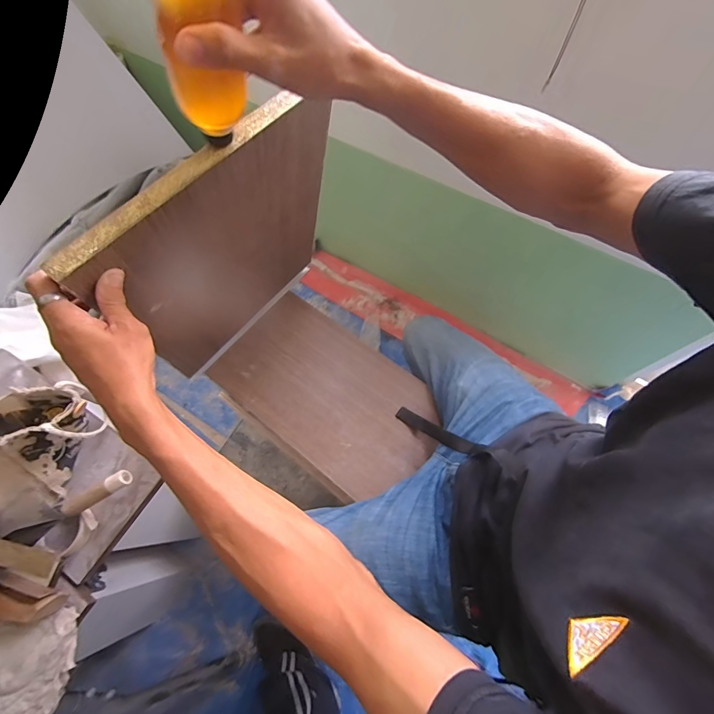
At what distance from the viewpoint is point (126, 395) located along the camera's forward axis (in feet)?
0.962

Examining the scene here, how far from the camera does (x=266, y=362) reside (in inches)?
28.17

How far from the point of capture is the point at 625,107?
0.550 meters

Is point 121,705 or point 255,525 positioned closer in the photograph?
point 255,525

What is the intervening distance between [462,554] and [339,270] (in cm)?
106.6

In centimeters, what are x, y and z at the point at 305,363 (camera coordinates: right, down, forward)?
(-10.4, 1.2, 71.1)

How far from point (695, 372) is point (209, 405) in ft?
3.830

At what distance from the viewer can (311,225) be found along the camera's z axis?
2.097 feet

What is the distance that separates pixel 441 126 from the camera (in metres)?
0.302

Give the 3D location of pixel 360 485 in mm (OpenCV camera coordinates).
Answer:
(6, 226, 625)

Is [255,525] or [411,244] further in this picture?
[411,244]

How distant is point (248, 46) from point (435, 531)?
0.543m

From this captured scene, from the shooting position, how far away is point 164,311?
1.430 feet

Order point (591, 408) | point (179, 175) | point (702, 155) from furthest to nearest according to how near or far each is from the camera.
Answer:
point (591, 408)
point (702, 155)
point (179, 175)

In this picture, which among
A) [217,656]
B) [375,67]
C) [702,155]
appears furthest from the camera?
[217,656]

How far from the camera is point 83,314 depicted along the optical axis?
302mm

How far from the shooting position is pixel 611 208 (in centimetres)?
31.2

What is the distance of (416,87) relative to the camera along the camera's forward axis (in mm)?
273

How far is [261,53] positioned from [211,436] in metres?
1.058

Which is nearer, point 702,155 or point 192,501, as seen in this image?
point 192,501

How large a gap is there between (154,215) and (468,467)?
1.539 feet

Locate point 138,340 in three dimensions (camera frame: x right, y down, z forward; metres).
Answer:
(-0.196, -0.015, 0.320)

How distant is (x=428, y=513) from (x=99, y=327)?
0.450 meters
